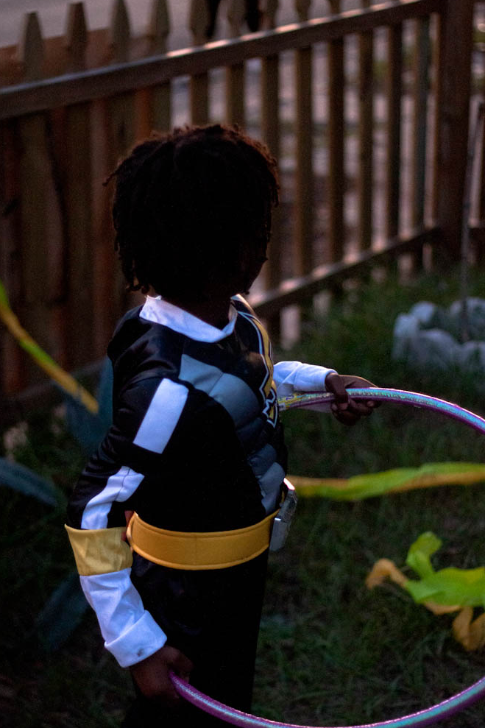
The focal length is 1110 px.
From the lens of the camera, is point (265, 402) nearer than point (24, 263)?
Yes

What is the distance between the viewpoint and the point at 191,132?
5.97 ft

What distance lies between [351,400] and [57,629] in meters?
1.25

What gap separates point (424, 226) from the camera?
6.06 m

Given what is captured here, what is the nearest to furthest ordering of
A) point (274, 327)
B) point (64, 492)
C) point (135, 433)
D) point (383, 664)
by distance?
1. point (135, 433)
2. point (383, 664)
3. point (64, 492)
4. point (274, 327)

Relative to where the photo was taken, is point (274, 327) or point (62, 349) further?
point (274, 327)

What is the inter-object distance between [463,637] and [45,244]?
208 cm

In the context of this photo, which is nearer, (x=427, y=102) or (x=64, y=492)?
(x=64, y=492)

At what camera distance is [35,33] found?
3744 millimetres

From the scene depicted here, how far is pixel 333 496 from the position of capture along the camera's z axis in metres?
3.54

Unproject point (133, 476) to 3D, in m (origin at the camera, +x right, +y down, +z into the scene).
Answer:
(-0.18, 0.18, 1.79)

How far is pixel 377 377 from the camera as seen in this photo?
4249 mm

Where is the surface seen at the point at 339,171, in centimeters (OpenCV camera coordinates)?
(46, -92, 535)

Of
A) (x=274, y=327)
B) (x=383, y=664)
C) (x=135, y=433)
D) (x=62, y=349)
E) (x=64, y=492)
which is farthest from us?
(x=274, y=327)

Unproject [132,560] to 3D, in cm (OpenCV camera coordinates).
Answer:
(-19, 34, 195)

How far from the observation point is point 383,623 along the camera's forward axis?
295cm

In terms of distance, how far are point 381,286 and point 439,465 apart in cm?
190

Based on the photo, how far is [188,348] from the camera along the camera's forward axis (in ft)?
5.89

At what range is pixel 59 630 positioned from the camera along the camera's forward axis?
295 cm

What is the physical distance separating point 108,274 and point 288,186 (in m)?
3.19

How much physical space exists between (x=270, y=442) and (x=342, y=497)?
1636 mm

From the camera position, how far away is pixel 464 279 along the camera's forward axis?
159 inches

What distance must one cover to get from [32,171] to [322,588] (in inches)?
70.7
